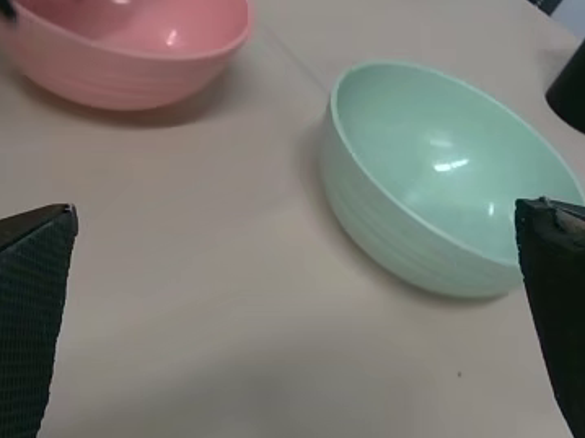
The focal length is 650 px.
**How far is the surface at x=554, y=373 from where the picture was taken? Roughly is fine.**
Approximately 9 centimetres.

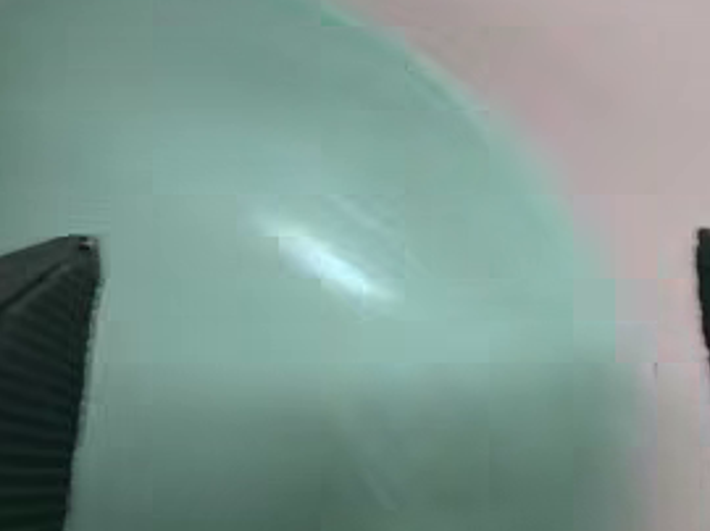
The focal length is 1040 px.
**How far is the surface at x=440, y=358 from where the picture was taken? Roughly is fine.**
Approximately 22 centimetres.

